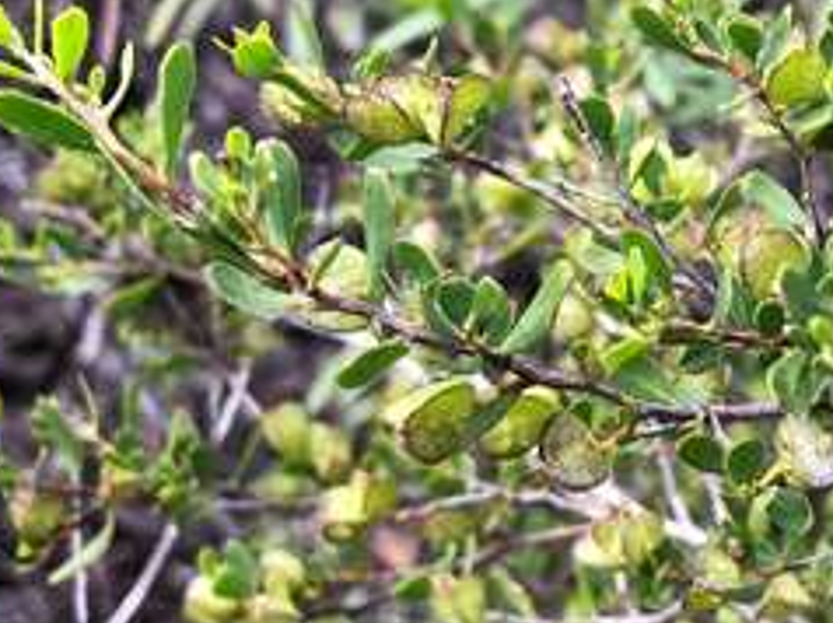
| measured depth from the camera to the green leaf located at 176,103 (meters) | 0.25 |
